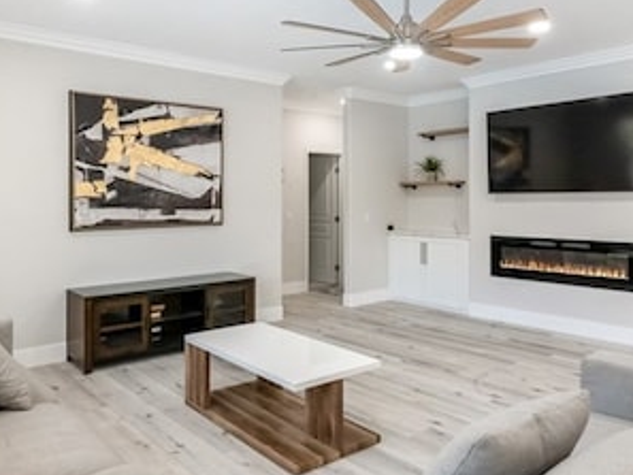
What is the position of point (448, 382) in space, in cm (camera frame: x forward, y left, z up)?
(413, -94, -102)

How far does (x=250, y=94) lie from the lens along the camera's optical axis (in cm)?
552

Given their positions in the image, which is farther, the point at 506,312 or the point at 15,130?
the point at 506,312

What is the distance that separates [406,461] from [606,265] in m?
3.34

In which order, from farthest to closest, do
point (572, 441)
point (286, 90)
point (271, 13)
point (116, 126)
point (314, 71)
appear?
1. point (286, 90)
2. point (314, 71)
3. point (116, 126)
4. point (271, 13)
5. point (572, 441)

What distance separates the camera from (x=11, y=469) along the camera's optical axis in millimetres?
1850

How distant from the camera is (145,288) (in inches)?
182

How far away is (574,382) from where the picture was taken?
414 cm

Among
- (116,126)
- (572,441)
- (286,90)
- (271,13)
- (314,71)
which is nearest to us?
(572,441)

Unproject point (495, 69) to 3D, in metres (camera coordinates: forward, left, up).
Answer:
(5.71, -1.82, 1.74)

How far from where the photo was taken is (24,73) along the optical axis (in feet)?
13.7

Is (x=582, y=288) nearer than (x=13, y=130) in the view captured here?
No

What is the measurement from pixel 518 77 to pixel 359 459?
431 centimetres

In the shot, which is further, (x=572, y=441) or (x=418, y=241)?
(x=418, y=241)

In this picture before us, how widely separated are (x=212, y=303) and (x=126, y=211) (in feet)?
3.53

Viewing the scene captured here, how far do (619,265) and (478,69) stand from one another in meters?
2.31

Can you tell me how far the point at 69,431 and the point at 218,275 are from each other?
314 cm

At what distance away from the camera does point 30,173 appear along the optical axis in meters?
4.26

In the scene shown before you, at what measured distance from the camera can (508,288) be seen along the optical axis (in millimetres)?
5957

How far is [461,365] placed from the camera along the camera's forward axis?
178 inches

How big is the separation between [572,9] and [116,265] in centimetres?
405

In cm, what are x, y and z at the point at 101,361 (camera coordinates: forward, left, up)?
(437, 167, -94)

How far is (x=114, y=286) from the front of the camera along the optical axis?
4671 mm
